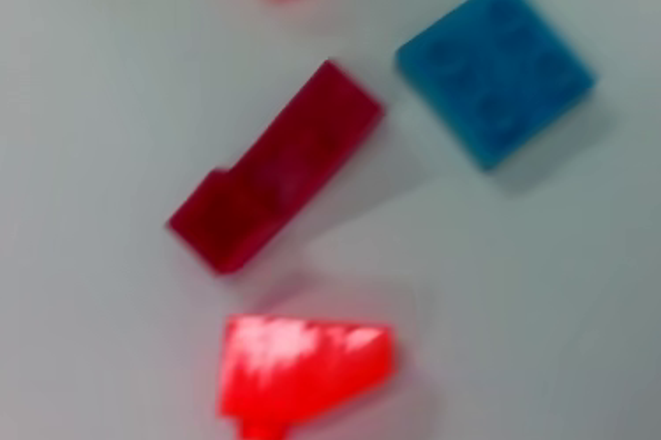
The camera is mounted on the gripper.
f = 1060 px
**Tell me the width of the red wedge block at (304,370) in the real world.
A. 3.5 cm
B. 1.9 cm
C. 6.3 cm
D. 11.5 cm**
B. 1.9 cm

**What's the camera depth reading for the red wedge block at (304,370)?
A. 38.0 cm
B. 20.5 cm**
B. 20.5 cm

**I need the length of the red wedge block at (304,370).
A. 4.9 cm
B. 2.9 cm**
B. 2.9 cm

